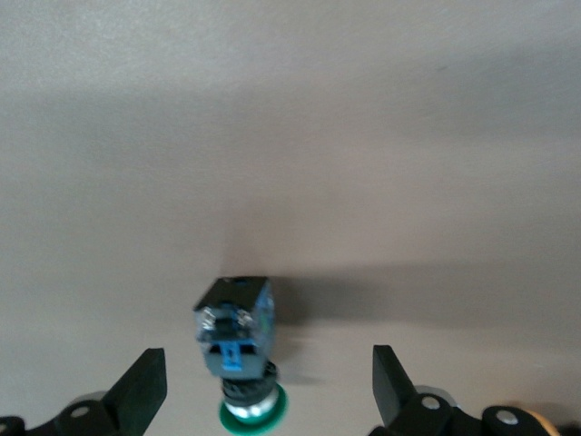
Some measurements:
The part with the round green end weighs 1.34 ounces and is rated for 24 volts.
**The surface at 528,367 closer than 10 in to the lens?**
Yep

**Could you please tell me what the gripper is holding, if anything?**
Nothing

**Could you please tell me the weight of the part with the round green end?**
1.34 ounces

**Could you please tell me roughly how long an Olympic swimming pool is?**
50 metres

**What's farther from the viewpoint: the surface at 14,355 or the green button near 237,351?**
The surface at 14,355

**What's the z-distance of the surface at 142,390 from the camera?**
About 5.0 in

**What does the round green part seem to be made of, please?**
It seems to be made of plastic.

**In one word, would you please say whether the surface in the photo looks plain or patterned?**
Plain

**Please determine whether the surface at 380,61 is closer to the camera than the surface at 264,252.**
Yep

